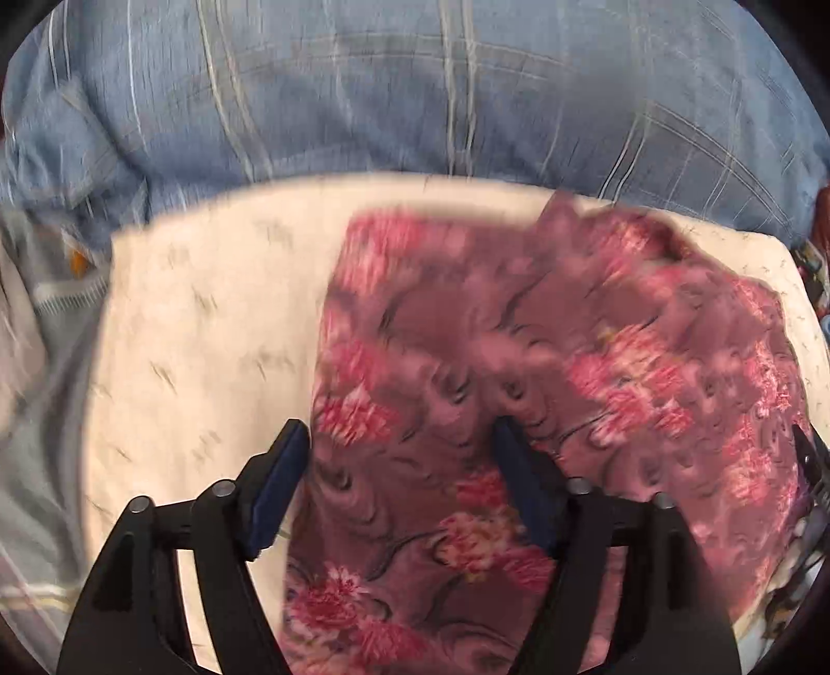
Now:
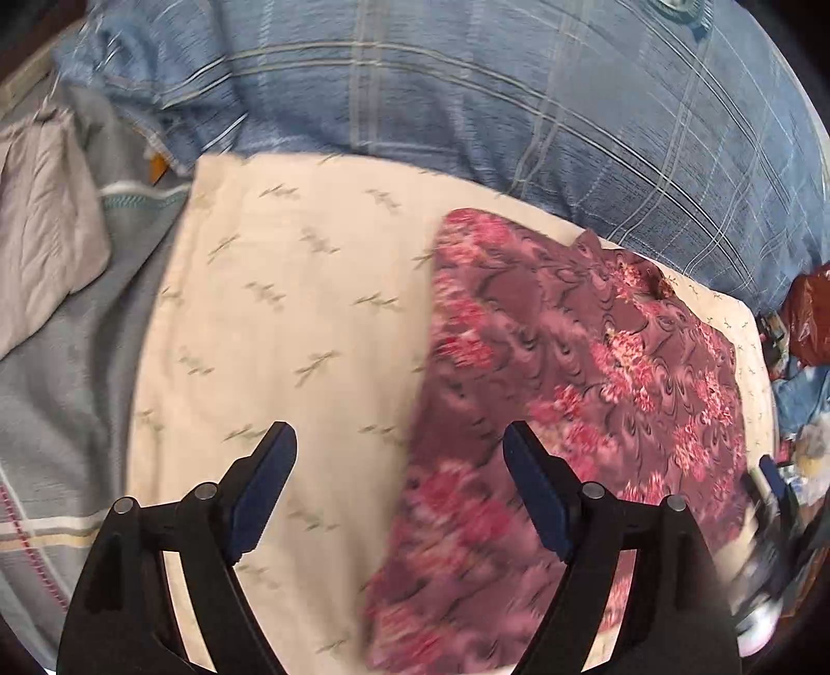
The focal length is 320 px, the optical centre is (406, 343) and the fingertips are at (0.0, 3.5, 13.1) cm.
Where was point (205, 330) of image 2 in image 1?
[124, 419]
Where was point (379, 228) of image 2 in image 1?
[274, 269]
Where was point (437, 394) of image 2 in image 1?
[313, 487]
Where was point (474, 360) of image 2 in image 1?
[364, 432]
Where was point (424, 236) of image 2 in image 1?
[327, 264]
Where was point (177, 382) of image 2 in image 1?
[111, 470]
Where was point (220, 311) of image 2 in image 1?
[134, 398]
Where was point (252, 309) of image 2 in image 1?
[154, 393]
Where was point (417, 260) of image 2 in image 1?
[318, 298]
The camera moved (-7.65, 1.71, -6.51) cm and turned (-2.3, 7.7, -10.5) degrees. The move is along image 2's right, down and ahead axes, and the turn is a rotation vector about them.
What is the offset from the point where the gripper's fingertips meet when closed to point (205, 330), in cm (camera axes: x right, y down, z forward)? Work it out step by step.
In image 1: (124, 419)
Lens distortion: too large to triangulate
Estimated depth ≈ 19.0 cm
Right of the camera ≈ -13.9 cm
Down from the camera ≈ -0.9 cm
Offset = (right, down, depth) − fingertips = (-13.9, -0.9, 19.0) − (0.0, 3.5, 13.1) = (-13.9, -4.4, 5.9) cm
Between the fingers? no
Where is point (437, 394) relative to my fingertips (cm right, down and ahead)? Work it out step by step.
In image 1: (313, 487)
Lens distortion: noticeable, but triangulation still works here
Without the rotation = (313, 487) rotated by (2.3, -7.7, 10.5) degrees = (241, 455)
Disparity in x = 241 − 437 = -196 px
Pixels from centre = 241 − 406 = -165 px
Depth = (focal length × move right − pixels from centre × move ahead) / disparity = (320 × (-7.65) − (-165) × (-6.51)) / (-196) = (-2448 − 1074.15) / (-196) = -3522.15 / (-196) = 18.0 cm
Right of the camera = (x − centre x) × depth / focal length = (437 − 406) × 18.0 / 320 = 1.7 cm
Down from the camera = (y − centre y) × depth / focal length = (394 − 343) × 18.0 / 320 = 2.9 cm
Offset = (right, down, depth) − fingertips = (1.7, 2.9, 18.0) − (0.0, 3.5, 13.1) = (1.7, -0.6, 4.9) cm
Between the fingers? no
